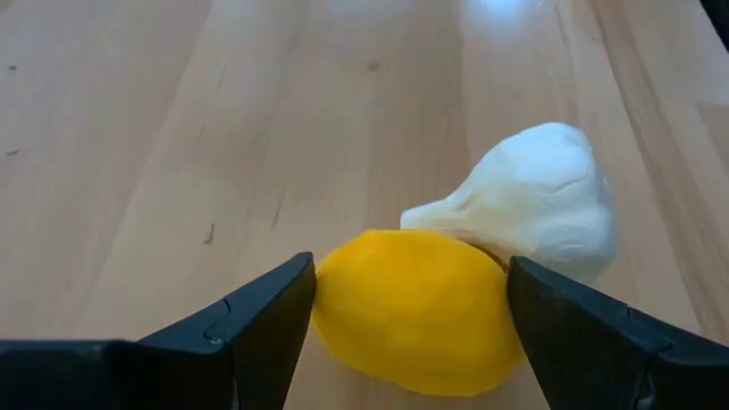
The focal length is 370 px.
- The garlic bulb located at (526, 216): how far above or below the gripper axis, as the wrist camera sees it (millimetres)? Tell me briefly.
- Go 15 millimeters up.
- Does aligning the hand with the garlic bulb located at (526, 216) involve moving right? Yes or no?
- yes
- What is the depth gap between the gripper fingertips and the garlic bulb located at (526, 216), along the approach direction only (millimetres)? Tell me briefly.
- About 8 millimeters, forward only.
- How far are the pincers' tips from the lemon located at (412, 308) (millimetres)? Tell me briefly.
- 13 millimeters in a straight line.
